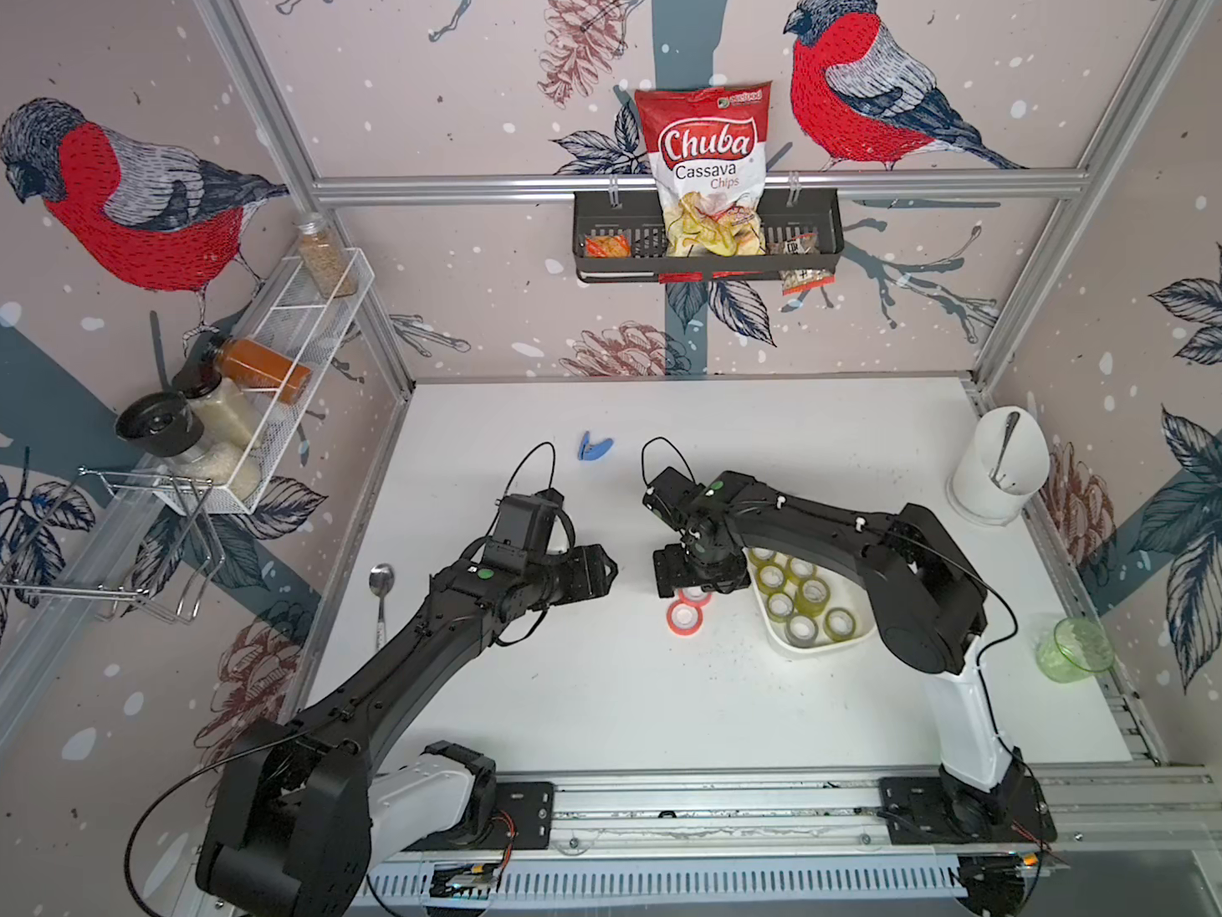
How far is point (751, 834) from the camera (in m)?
0.734
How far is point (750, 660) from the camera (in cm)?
87.2
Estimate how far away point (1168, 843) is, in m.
0.728
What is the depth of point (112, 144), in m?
0.638
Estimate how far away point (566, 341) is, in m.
1.221
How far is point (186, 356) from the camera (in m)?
0.734
